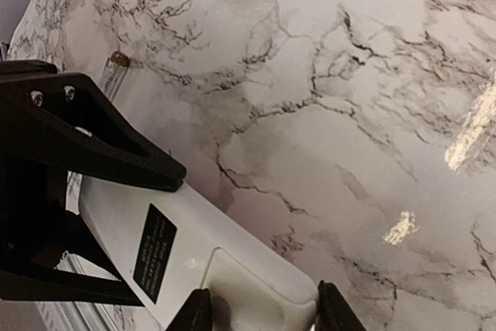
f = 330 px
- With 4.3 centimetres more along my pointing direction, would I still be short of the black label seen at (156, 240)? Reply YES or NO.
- NO
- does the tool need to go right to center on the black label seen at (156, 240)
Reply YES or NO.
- NO
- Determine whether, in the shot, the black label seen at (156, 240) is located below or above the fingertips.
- above
